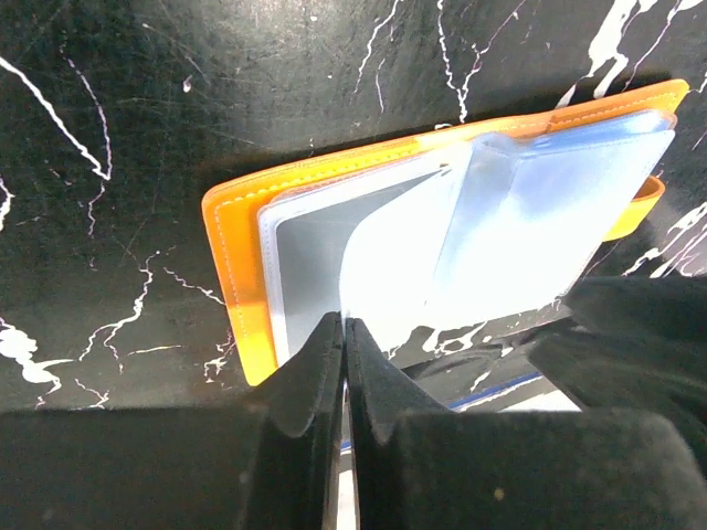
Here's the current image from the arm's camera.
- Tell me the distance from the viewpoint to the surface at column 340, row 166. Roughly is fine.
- around 0.12 metres
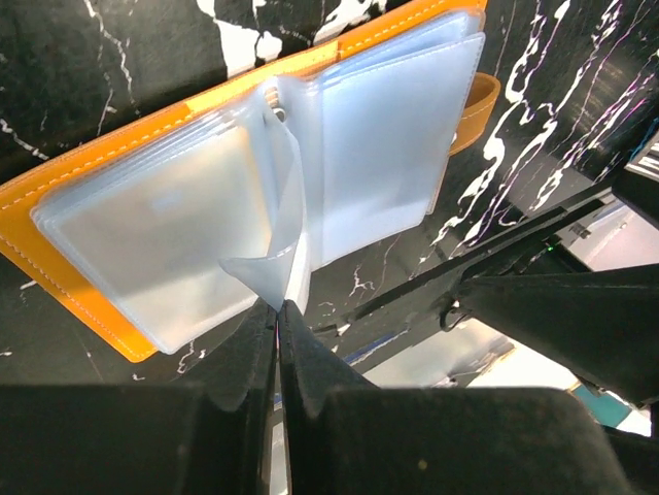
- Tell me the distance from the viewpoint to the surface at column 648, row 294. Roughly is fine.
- around 0.14 metres
